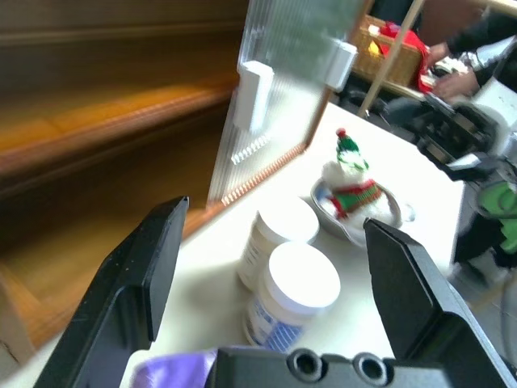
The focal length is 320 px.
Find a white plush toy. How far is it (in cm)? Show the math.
Position in the image: (358, 200)
Endpoints: (328, 198), (369, 174)
Size in the image = sqrt((369 - 328)^2 + (198 - 174)^2) = 48 px
True size ≈ 6.2 cm
Distance = focal length * true size / size in the image = 320 * 6.2 / 48 = 41.3 cm
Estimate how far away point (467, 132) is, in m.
0.294
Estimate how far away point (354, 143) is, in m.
0.430
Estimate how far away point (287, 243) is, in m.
0.257
